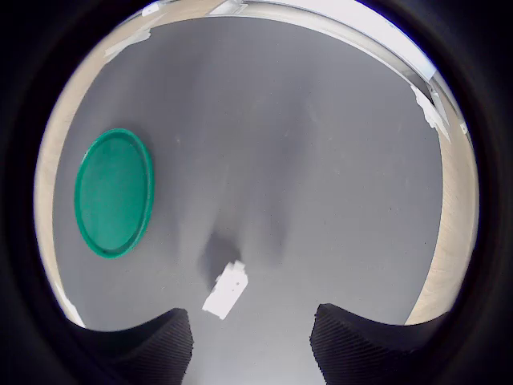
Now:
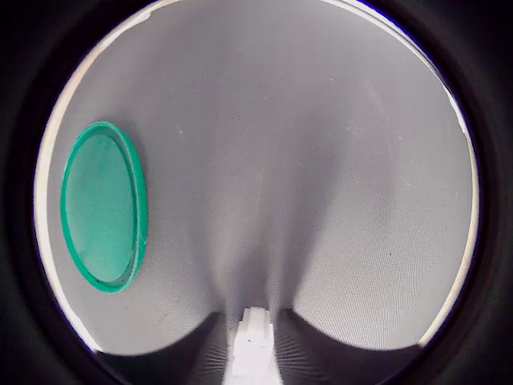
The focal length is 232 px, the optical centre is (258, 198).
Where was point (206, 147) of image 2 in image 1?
[196, 151]
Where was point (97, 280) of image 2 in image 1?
[103, 250]
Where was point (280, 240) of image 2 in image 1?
[242, 211]
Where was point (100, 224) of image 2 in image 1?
[113, 204]
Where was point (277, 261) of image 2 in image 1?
[240, 227]
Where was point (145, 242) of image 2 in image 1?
[150, 215]
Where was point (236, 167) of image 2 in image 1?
[214, 164]
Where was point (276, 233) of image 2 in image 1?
[239, 207]
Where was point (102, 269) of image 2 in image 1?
[108, 242]
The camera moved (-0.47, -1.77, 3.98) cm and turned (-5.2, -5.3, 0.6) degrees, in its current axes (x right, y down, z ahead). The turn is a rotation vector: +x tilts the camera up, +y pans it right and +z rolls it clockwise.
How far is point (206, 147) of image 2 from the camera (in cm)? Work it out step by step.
Match in image 1: (196, 151)
Lens distortion: small
Without the rotation = (196, 151) rotated by (5.2, 5.3, -0.6) degrees = (217, 130)
Shift in y = 130 − 147 = -17 px
Pixels from centre = 130 − 198 = -68 px
Depth = (focal length × move down − pixels from centre × move ahead) / shift = (232 × (-1.77) − (-68) × 3.98) / (-17) = (-410.64 − (-270.64)) / (-17) = -140 / (-17) = 8.2 cm
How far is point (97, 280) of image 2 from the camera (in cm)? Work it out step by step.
Match in image 1: (103, 250)
Lens distortion: too large to triangulate
Depth ≈ 7.6 cm
